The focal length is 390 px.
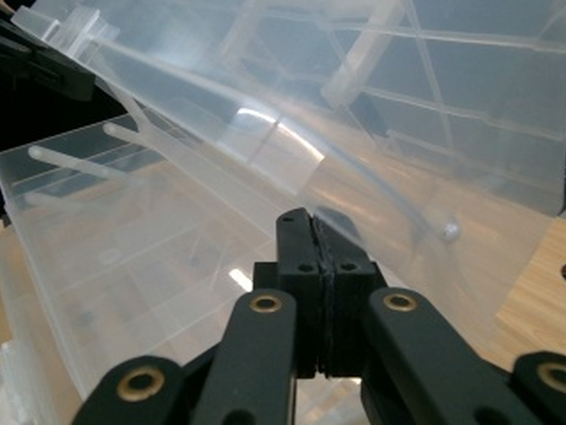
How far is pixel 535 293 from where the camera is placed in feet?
1.189

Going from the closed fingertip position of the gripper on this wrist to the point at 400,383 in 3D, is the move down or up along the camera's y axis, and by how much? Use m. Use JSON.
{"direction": "down", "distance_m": 0.019}

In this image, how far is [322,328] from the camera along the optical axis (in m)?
0.082

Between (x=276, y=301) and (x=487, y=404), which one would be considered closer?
(x=487, y=404)

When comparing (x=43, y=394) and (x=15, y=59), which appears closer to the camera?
(x=43, y=394)

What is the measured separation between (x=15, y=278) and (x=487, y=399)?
32.8 centimetres

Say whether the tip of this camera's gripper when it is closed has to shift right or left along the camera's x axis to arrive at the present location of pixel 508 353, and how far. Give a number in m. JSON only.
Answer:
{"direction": "right", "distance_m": 0.176}

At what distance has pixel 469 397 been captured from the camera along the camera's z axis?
49 millimetres

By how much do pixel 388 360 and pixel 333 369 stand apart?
23 mm

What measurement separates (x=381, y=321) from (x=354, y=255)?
0.023 metres

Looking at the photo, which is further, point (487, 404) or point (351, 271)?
point (351, 271)

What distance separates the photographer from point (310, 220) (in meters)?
0.116

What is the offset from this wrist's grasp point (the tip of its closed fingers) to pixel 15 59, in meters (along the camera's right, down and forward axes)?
(-0.205, -0.119, 0.166)

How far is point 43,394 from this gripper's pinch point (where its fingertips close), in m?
0.193

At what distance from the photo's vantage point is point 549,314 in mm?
342

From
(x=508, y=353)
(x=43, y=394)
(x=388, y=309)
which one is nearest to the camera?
(x=388, y=309)

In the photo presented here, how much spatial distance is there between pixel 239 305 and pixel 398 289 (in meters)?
0.031

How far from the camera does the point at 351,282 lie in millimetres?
79

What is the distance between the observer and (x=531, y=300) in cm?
35.6

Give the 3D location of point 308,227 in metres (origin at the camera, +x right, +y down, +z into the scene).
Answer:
(0.007, 0.004, 0.105)

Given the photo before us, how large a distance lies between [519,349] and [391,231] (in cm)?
29.5

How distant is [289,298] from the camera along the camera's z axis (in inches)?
2.84

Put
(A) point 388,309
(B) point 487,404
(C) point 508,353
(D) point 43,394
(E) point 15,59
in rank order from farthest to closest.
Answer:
(C) point 508,353
(E) point 15,59
(D) point 43,394
(A) point 388,309
(B) point 487,404

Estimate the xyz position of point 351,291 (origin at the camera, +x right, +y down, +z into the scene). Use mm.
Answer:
(14, 16, 79)

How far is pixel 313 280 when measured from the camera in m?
0.079

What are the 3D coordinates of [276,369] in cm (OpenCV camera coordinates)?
(-0.1, 2.2, 5.5)
